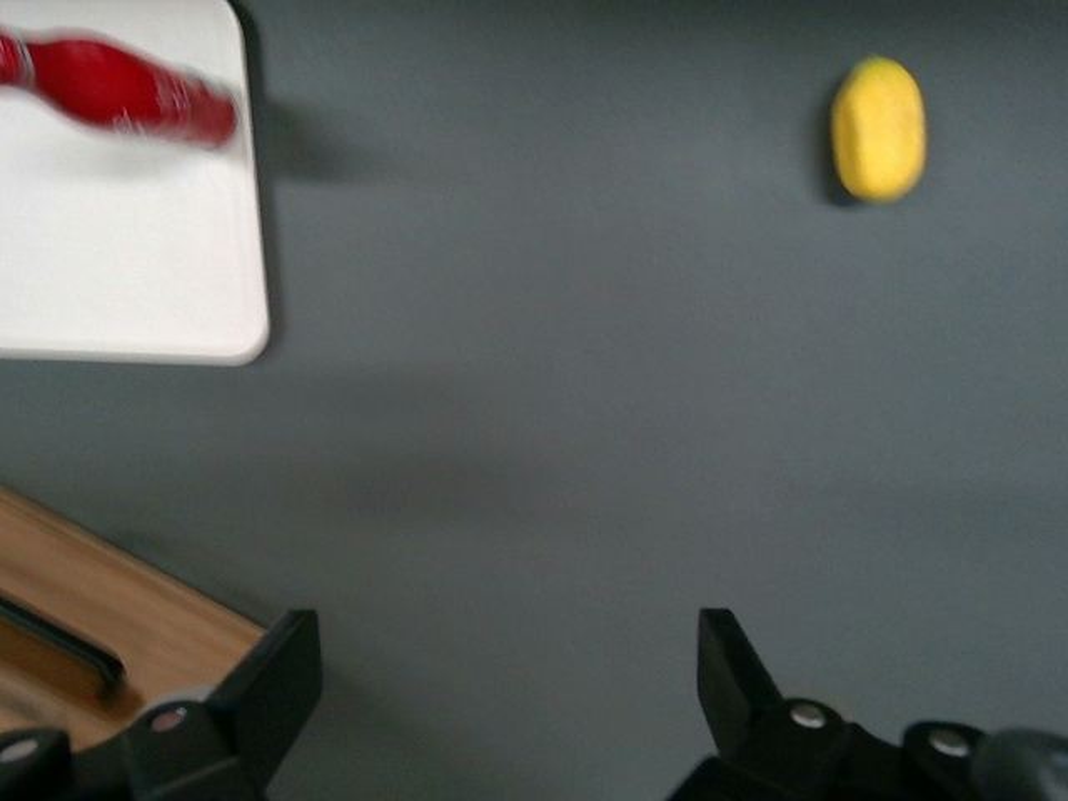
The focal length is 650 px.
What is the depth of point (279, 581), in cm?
56.1
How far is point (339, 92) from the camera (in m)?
0.45
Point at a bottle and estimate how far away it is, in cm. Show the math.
Position in the image: (105, 87)
Opposite edges: (98, 127), (129, 50)
Size in the image = √((129 − 98)² + (127 − 50)²) = 83 px
Physical size ≈ 4.8 cm
Distance = focal length × physical size ÷ size in the image = 650 × 4.8 ÷ 83 = 37.6 cm
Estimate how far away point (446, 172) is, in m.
0.46
